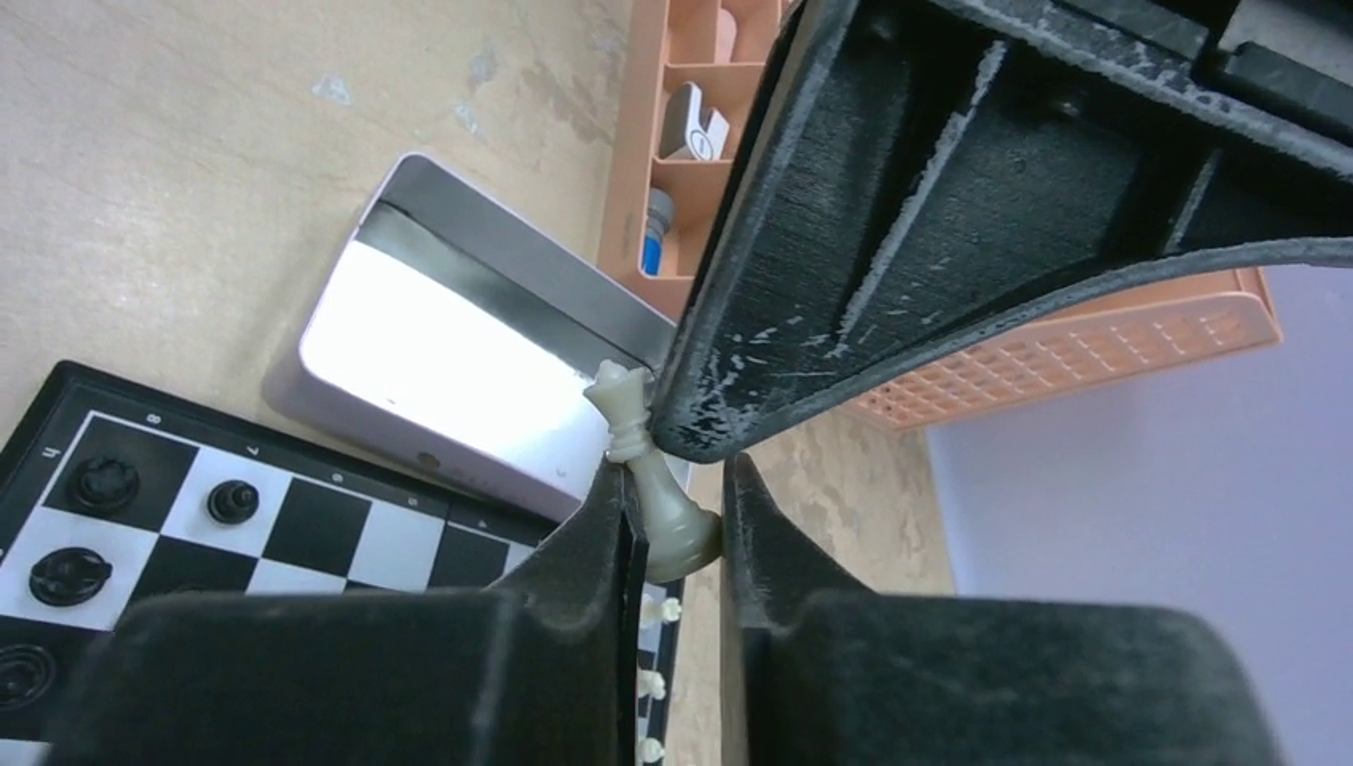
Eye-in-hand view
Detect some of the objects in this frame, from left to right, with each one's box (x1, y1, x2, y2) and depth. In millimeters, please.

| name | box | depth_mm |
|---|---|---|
| black white chessboard | [0, 362, 554, 766] | 266 |
| black chess piece | [29, 547, 113, 606] | 210 |
| black chess piece | [67, 456, 139, 517] | 221 |
| black chess piece | [207, 480, 260, 525] | 244 |
| white plastic box | [265, 155, 673, 520] | 337 |

